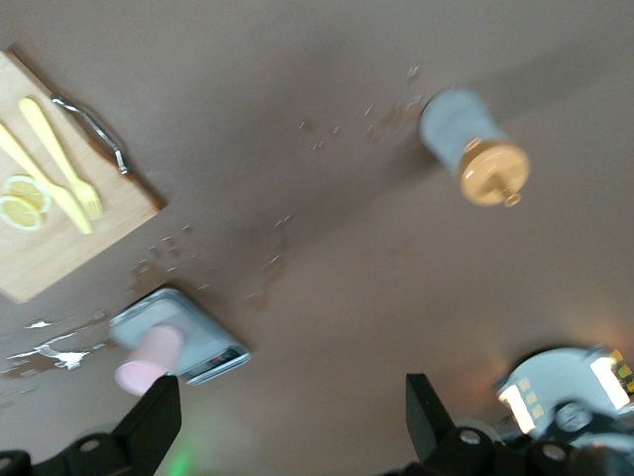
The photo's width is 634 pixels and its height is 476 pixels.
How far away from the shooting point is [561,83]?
0.42 meters

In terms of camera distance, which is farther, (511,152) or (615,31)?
(615,31)

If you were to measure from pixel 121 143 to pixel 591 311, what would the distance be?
0.74m

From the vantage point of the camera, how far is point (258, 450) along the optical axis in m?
0.90

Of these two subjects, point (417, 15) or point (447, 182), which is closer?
point (417, 15)

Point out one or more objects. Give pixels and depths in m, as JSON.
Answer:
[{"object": "bottle", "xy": [465, 139], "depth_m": 0.348}]

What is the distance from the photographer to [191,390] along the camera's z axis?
777mm

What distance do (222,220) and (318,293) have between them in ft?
0.62

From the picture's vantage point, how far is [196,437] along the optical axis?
34.76 inches

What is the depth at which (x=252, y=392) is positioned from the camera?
0.77 meters

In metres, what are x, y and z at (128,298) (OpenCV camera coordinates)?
(-0.320, 0.100, 0.639)

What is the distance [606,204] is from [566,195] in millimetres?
59

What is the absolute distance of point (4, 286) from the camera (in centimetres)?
60.7

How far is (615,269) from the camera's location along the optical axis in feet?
1.85

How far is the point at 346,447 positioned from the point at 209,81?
0.81 meters

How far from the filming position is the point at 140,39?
417mm

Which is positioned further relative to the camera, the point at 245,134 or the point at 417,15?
the point at 245,134

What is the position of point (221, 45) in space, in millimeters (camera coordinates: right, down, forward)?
(-107, -213, 417)
